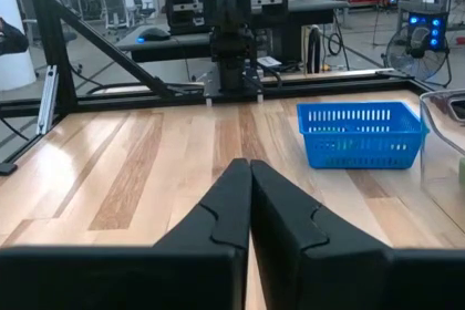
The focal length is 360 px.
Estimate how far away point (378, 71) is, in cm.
81.8
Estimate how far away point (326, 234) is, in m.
0.061
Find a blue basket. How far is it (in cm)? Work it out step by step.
Position in the image: (361, 134)
Edges: (303, 135), (422, 135)
Span in the image = 422 - 303 = 119 px
True span ≈ 13.8 cm
Depth = focal length × true span / span in the image = 360 × 13.8 / 119 = 41.7 cm
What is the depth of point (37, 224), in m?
0.411
